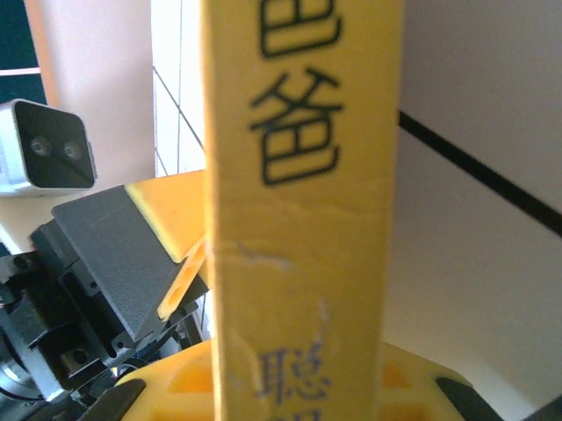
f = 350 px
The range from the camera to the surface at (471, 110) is 3.1 inches.
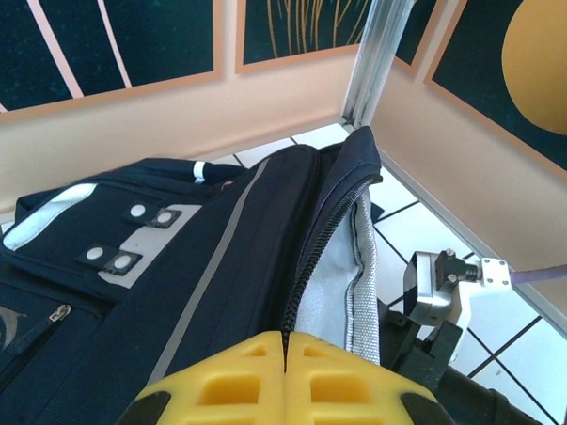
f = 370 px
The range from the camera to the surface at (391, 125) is 25.0 inches.
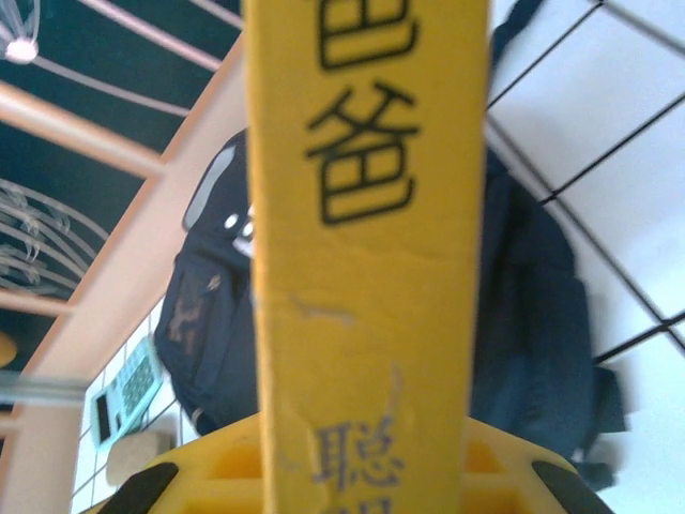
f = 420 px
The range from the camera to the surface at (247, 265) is 15.5 inches.
